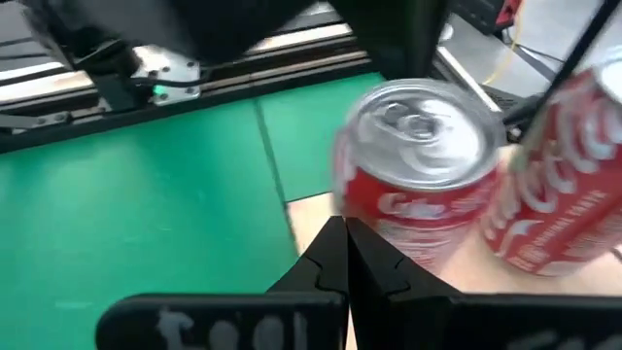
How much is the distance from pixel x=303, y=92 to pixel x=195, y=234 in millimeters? 209 mm
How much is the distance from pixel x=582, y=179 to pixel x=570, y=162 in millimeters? 9 mm
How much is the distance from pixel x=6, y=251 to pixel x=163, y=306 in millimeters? 364 mm
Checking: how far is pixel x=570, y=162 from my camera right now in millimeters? 134 mm
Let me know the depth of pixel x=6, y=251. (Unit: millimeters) 283 mm
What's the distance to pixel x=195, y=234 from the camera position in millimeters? 283 mm
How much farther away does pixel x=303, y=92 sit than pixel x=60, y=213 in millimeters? 83 mm
